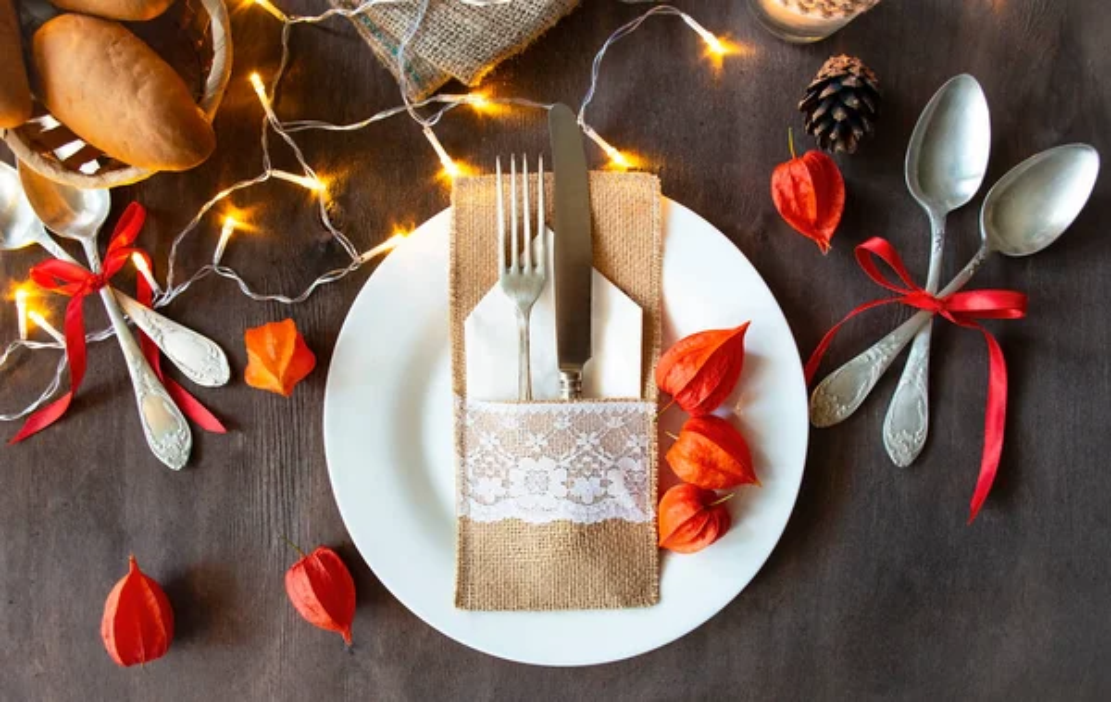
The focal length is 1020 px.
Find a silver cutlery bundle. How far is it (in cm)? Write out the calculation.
Location: (1002, 232)
Endpoints: (884, 443), (984, 99)
Apparent size = sqrt((984 - 884)^2 + (443 - 99)^2) = 358 px
Physical size ≈ 19.7 cm
Depth = focal length * physical size / apparent size = 1020 * 19.7 / 358 = 56.1 cm
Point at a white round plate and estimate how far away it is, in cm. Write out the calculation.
Location: (421, 462)
Endpoints: (328, 451), (806, 439)
Apparent size = sqrt((806 - 328)^2 + (451 - 439)^2) = 478 px
Physical size ≈ 25.7 cm
Depth = focal length * physical size / apparent size = 1020 * 25.7 / 478 = 54.8 cm
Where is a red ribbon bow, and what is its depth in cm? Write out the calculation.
Location: (958, 315)
Endpoints: (873, 238), (1002, 449)
Apparent size = sqrt((1002 - 873)^2 + (449 - 238)^2) = 247 px
Physical size ≈ 13.4 cm
Depth = focal length * physical size / apparent size = 1020 * 13.4 / 247 = 55.3 cm
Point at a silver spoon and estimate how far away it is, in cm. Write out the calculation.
Location: (939, 197)
Endpoints: (898, 463), (965, 75)
Apparent size = sqrt((965 - 898)^2 + (463 - 75)^2) = 394 px
Physical size ≈ 21.8 cm
Depth = focal length * physical size / apparent size = 1020 * 21.8 / 394 = 56.4 cm
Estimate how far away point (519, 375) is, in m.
0.55
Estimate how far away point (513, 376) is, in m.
0.55
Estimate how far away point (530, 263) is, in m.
0.55
